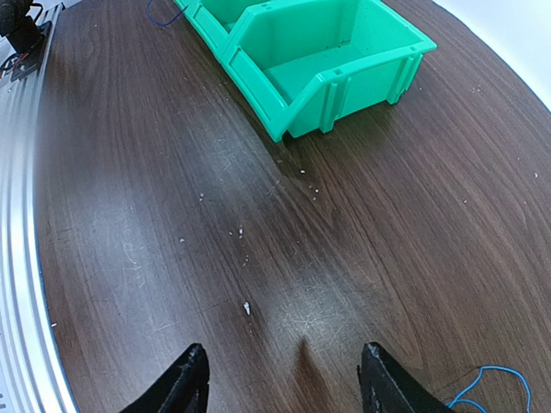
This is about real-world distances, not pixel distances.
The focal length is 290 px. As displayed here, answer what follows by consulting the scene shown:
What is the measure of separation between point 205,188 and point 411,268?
188 millimetres

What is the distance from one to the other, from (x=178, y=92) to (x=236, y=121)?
85mm

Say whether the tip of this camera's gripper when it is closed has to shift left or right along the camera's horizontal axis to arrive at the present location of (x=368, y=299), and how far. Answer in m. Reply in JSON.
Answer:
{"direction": "right", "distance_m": 0.067}

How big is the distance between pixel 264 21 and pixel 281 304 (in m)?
0.257

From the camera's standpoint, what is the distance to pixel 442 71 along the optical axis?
32.1cm

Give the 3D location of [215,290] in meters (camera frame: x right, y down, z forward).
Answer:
(-0.049, 0.066, 0.215)

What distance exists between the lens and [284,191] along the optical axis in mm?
248

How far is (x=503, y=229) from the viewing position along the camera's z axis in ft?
0.764

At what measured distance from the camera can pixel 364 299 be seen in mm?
211

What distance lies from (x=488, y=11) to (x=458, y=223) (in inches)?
16.82

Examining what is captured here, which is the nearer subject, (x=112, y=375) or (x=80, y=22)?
(x=112, y=375)

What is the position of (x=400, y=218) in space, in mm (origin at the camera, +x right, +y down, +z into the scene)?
(105, 12, 238)

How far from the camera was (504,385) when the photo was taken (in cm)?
17.2

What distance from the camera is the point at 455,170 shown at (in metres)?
0.258

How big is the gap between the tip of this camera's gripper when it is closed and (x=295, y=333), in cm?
11.7

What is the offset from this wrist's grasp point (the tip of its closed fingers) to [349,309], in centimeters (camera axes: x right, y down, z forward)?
(5.2, 2.5, 11.7)

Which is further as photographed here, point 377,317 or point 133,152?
point 133,152

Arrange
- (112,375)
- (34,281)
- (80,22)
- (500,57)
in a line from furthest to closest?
(80,22) → (500,57) → (34,281) → (112,375)

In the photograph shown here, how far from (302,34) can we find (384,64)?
0.384 ft

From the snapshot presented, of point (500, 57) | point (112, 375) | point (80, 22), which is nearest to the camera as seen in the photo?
point (112, 375)

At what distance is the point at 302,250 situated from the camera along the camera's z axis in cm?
22.7

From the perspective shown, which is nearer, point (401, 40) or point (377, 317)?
point (377, 317)

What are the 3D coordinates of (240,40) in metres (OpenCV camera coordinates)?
(-0.038, -0.161, 0.254)

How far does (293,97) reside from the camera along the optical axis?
0.951ft

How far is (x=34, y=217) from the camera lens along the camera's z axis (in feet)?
0.777

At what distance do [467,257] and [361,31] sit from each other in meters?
0.275

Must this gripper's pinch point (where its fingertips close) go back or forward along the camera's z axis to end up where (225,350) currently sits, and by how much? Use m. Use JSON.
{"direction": "forward", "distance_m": 0.104}
